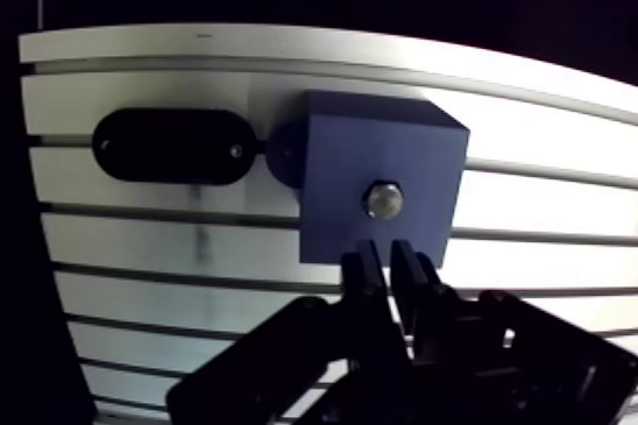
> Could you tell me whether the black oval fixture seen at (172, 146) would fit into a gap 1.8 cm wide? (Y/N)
N.
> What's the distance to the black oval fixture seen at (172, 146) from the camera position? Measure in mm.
254 mm.
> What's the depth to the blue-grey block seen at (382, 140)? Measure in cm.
19.5 cm.
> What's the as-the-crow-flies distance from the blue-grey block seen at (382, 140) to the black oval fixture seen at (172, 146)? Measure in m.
0.127 m.
